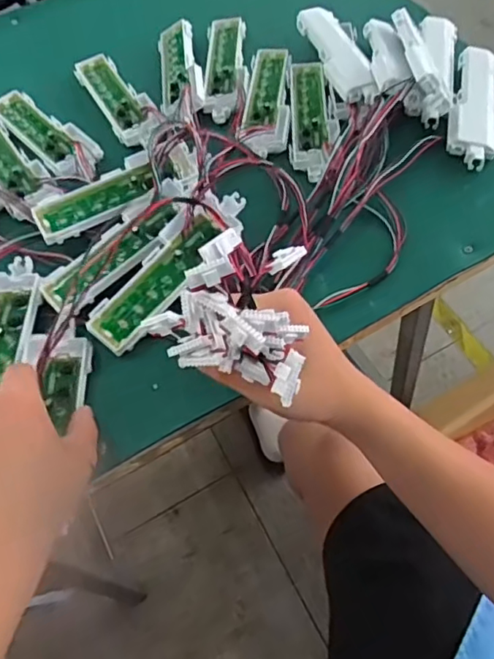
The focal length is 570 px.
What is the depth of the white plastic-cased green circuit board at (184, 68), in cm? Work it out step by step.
Opposite edges: (172, 24), (176, 114)
Physical size: about 9.2 cm
Apparent size = sqrt((176 - 172)^2 + (114 - 24)^2) = 90 px
Distance from the camera = focal length * physical size / apparent size = 570 * 9.2 / 90 = 58.3 cm
